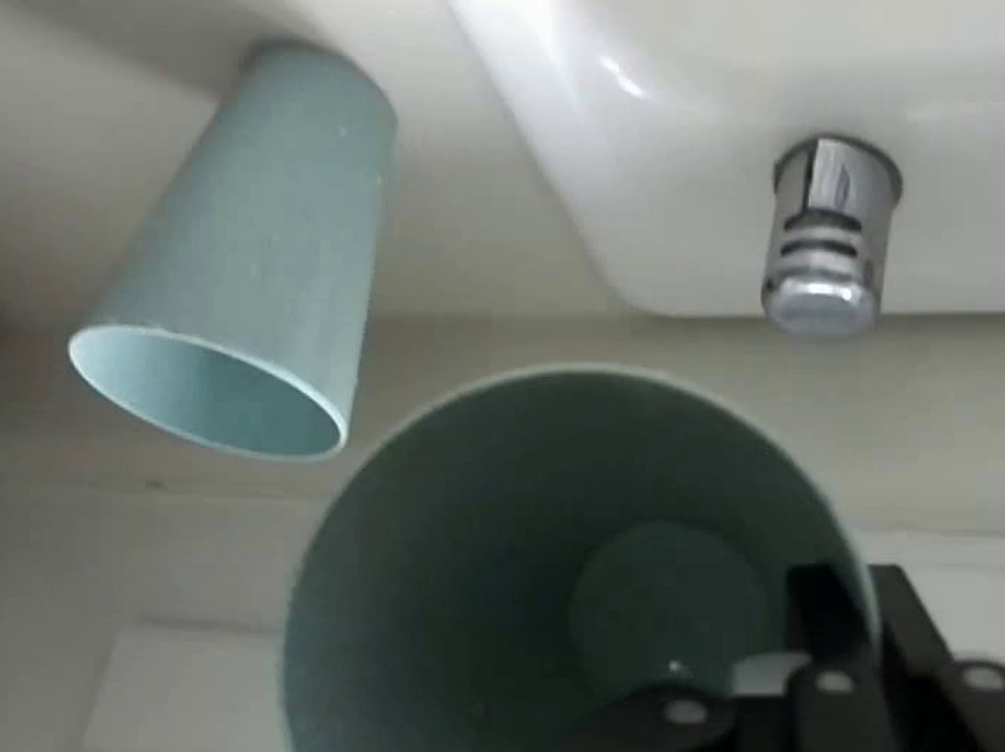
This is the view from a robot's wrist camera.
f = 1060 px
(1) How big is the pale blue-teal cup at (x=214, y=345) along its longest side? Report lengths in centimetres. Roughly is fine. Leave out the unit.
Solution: 14
